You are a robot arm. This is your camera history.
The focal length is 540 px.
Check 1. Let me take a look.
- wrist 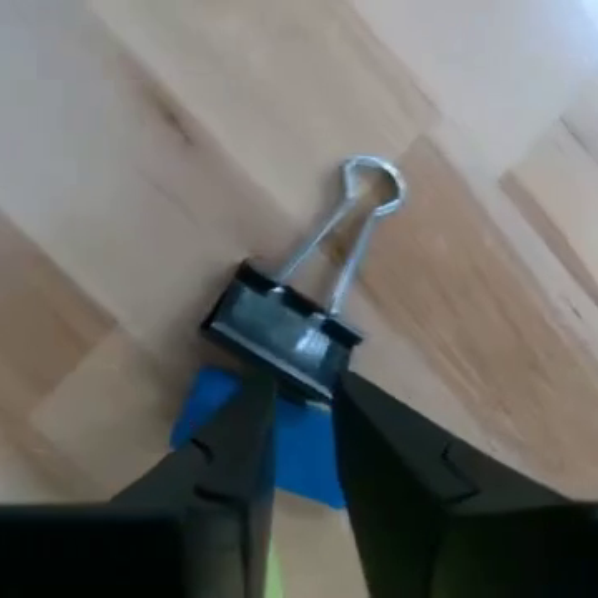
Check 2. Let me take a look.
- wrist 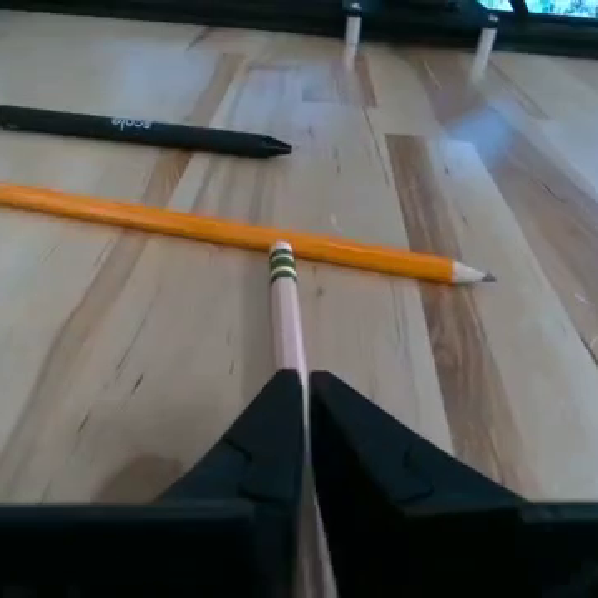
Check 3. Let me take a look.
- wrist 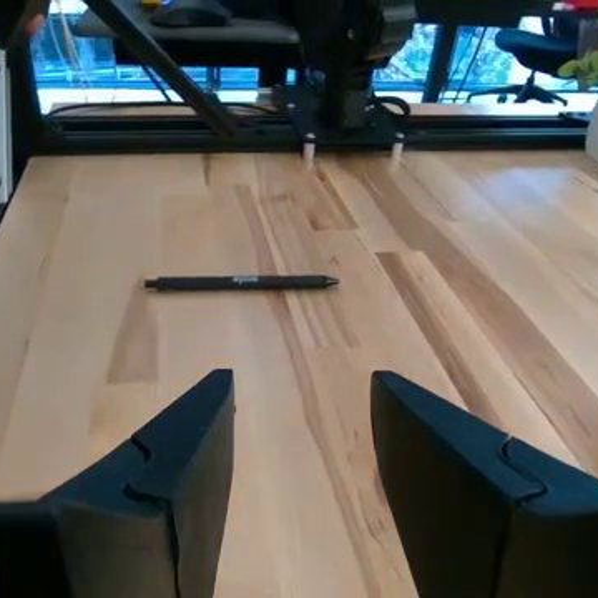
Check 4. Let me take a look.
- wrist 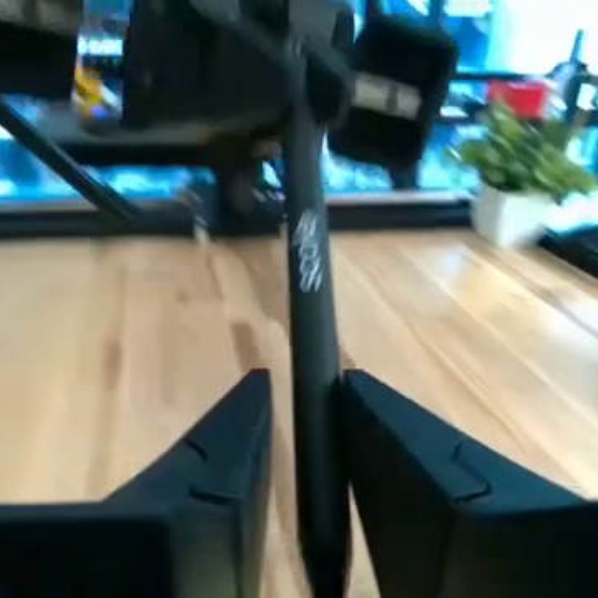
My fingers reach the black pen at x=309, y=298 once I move 0.0 inches to the left, 0.7 inches up and 0.3 inches forward.
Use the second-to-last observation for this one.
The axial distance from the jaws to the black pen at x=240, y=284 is 11.3 inches.
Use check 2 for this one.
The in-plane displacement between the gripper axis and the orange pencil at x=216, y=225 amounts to 1.1 inches to the left and 0.4 inches up.
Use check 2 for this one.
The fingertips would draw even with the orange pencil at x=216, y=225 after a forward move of 4.1 inches.
